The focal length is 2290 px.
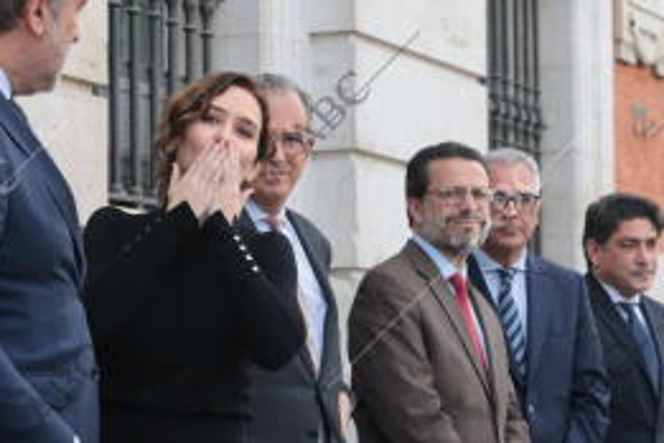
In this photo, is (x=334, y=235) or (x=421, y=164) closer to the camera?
(x=421, y=164)

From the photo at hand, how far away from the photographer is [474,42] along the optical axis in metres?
10.5

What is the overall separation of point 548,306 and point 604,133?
5738mm

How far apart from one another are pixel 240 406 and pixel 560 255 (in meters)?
7.62

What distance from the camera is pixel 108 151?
799 cm

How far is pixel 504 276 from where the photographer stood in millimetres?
7288

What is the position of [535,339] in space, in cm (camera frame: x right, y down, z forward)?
(64, 37, 721)

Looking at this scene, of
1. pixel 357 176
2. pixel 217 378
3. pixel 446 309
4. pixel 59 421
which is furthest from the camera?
pixel 357 176

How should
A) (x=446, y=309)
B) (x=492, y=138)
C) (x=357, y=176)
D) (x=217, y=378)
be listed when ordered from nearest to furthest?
(x=217, y=378), (x=446, y=309), (x=357, y=176), (x=492, y=138)

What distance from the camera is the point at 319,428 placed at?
5845 mm

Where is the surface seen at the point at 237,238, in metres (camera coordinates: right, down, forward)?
(-0.20, 0.04, 4.87)

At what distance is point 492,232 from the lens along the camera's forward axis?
7327mm

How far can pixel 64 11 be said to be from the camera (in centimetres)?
426

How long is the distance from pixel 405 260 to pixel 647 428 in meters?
1.58

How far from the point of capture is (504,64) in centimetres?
1216

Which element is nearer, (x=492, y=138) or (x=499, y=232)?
(x=499, y=232)

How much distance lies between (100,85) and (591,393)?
1892 mm

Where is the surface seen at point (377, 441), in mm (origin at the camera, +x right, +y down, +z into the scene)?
(129, 621, 6464)

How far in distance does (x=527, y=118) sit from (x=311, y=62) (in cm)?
325

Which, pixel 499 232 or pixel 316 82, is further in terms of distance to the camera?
pixel 316 82

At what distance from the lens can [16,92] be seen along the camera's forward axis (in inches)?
170

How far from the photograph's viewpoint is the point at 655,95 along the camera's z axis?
14171 millimetres

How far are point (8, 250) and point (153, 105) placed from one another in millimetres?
4624
